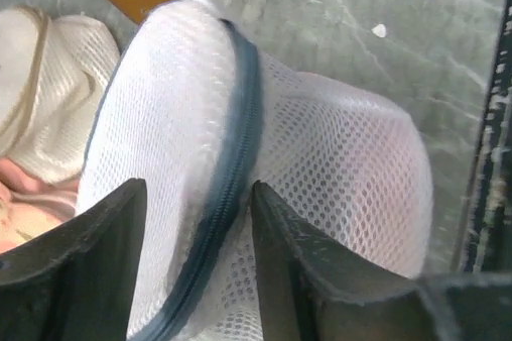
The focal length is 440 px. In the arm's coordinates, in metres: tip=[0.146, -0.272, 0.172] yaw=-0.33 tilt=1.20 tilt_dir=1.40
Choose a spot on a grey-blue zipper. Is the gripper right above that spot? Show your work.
Grey-blue zipper: at (240, 146)
Going straight down, the gripper lands at: (198, 188)
Error right in the picture: about 0.016 m
Error up in the picture: about 0.013 m
Picture right, in the arm's axes = (cos(yaw), sin(yaw)) = (cos(-0.33), sin(-0.33)) = (0.946, -0.324)
Picture up, in the arm's axes = (-sin(yaw), cos(yaw)) = (0.324, 0.946)
Move = error right * picture right + error up * picture up = 0.016 * (0.946, -0.324) + 0.013 * (0.324, 0.946) = (0.019, 0.007) m
Goal = tip + move = (0.146, -0.272) + (0.019, 0.007) = (0.165, -0.265) m
Distance to move = sqrt(0.019^2 + 0.007^2) = 0.02025 m
Lined up (within 0.02 m)? 0.02025 >= 0.02, so no
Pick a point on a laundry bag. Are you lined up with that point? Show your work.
Laundry bag: at (216, 121)
Going straight down, the gripper lands at: (198, 188)
Error right in the picture: about 0.007 m
Error up in the picture: about 0.022 m
Picture right, in the arm's axes = (cos(yaw), sin(yaw)) = (cos(-0.33), sin(-0.33)) = (0.946, -0.324)
Picture up, in the arm's axes = (-sin(yaw), cos(yaw)) = (0.324, 0.946)
Move = error right * picture right + error up * picture up = 0.007 * (0.946, -0.324) + 0.022 * (0.324, 0.946) = (0.014, 0.019) m
Goal = tip + move = (0.146, -0.272) + (0.014, 0.019) = (0.160, -0.253) m
Distance to move = sqrt(0.014^2 + 0.019^2) = 0.024 m
Lined up (within 0.02 m)? 0.024 >= 0.02, so no
